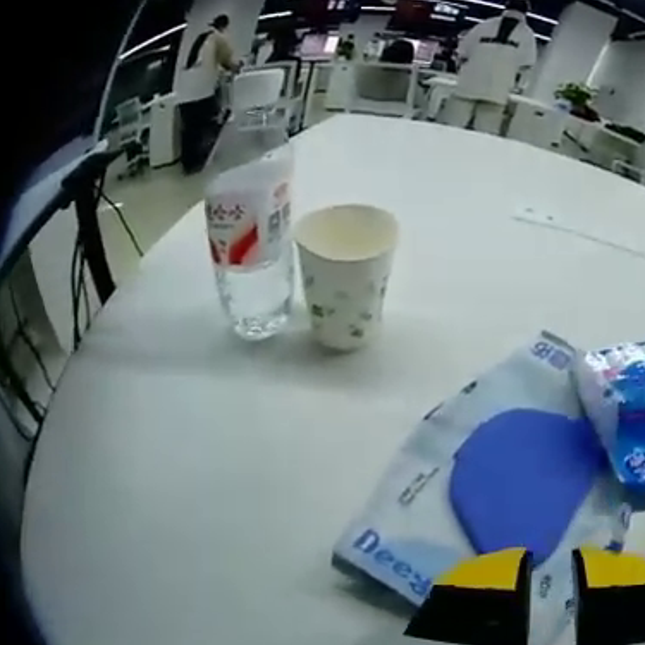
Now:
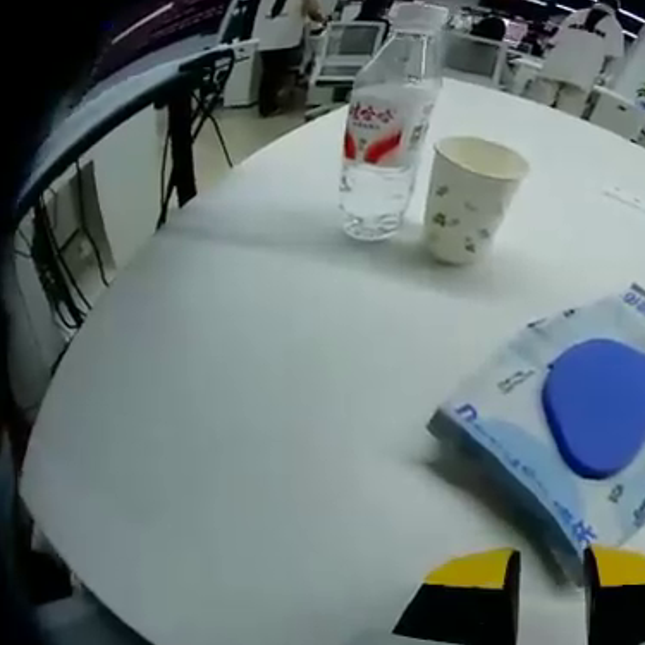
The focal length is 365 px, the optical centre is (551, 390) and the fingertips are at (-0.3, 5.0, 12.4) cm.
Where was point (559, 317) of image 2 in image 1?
[459, 396]
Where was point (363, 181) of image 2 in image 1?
[236, 283]
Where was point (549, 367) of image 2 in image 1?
[454, 458]
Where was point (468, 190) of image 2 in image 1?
[334, 278]
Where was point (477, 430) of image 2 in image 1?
[380, 560]
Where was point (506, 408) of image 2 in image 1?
[411, 522]
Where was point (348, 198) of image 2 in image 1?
[227, 301]
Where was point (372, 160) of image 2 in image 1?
[237, 261]
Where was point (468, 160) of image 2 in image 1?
[331, 244]
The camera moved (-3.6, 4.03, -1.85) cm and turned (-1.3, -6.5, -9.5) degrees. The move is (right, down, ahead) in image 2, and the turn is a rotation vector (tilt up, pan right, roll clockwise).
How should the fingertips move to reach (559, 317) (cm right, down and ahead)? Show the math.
In image 1: (459, 396)
Lens distortion: small
Without the rotation = (459, 396) rotated by (1.3, 6.5, 9.5) degrees = (503, 376)
Disparity in y = 376 − 317 = 59 px
Pixels from centre = 376 − 390 = -14 px
Depth = (focal length × move down − pixels from centre × move ahead) ÷ disparity = (365 × 4.03 − (-14) × (-1.85)) ÷ 59 = (1470.95 − 25.9) ÷ 59 = 1445.05 ÷ 59 = 24.5 cm
Right of the camera = (x − centre x) × depth ÷ focal length = (559 − 551) × 24.5 ÷ 365 = 0.5 cm
Down from the camera = (y − centre y) × depth ÷ focal length = (317 − 390) × 24.5 ÷ 365 = -4.9 cm
Offset = (right, down, depth) − fingertips = (0.5, -4.9, 24.5) − (-0.3, 5.0, 12.4) = (0.8, -9.9, 12.1) cm
Between the fingers? no
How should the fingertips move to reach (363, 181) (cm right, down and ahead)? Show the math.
In image 1: (236, 283)
Lens distortion: too large to triangulate
Depth by eye ≈ 18.9 cm
Right of the camera ≈ -12.5 cm
Down from the camera ≈ -13.8 cm
Offset = (right, down, depth) − fingertips = (-12.5, -13.8, 18.9) − (-0.3, 5.0, 12.4) = (-12.2, -18.8, 6.5) cm
Between the fingers? no
